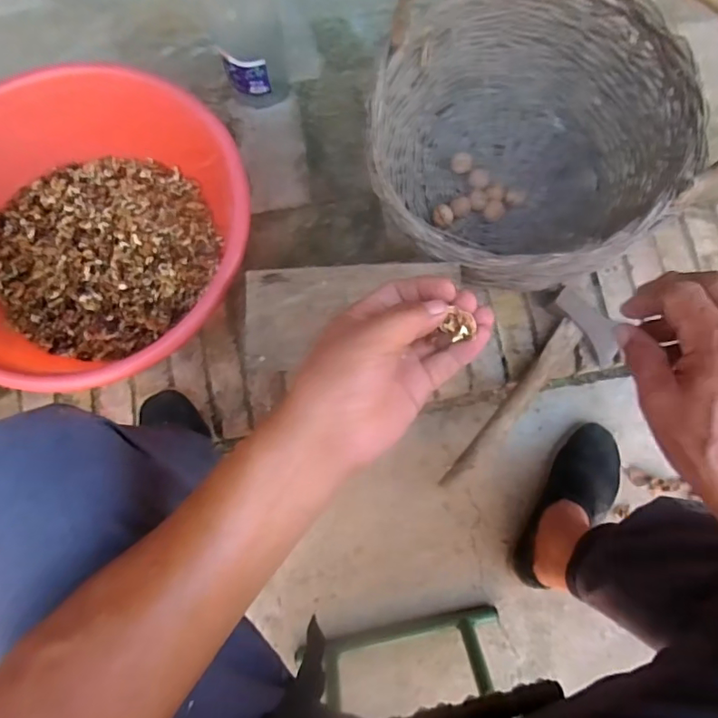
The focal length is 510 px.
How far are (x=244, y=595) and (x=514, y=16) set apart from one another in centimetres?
84.6

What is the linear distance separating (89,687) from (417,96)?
2.636ft

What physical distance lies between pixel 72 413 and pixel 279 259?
52.6cm

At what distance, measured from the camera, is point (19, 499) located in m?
0.295

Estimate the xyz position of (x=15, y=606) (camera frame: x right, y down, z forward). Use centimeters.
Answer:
(-19.2, 13.9, 28.8)

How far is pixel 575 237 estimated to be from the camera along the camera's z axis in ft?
2.615

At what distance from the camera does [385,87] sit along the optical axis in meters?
0.679

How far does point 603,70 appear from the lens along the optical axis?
0.775m

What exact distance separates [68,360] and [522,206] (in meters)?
0.742

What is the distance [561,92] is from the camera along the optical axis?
82.6 centimetres

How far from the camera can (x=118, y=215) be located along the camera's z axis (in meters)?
0.814

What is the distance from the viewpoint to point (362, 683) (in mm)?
724

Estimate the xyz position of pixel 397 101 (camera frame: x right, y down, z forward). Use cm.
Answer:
(5.7, -37.0, 75.1)

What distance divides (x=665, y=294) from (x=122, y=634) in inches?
14.55

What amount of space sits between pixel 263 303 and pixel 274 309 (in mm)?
15

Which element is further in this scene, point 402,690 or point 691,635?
point 402,690

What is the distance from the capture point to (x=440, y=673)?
74.4 cm

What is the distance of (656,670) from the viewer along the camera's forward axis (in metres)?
0.402

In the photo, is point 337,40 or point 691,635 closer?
point 691,635

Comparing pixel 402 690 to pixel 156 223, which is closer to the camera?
pixel 402 690

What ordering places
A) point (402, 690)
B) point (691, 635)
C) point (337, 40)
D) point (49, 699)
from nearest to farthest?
point (49, 699) < point (691, 635) < point (402, 690) < point (337, 40)

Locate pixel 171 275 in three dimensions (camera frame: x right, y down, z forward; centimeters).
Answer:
(-28.8, -12.8, 80.3)

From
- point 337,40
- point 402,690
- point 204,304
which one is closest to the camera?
point 204,304
